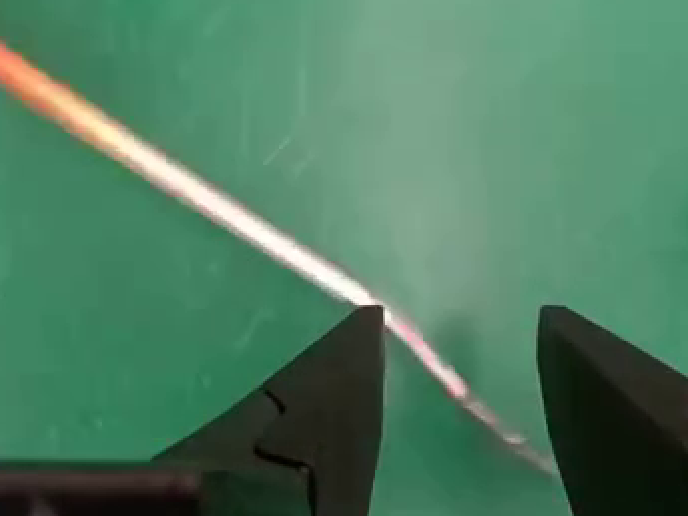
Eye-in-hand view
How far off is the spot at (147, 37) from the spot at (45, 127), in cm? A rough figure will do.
3
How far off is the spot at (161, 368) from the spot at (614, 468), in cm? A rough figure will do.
9
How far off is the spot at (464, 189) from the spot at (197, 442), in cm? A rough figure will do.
9
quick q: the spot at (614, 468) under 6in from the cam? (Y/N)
Y
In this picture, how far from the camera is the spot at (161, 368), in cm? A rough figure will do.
13
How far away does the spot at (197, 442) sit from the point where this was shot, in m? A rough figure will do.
0.07
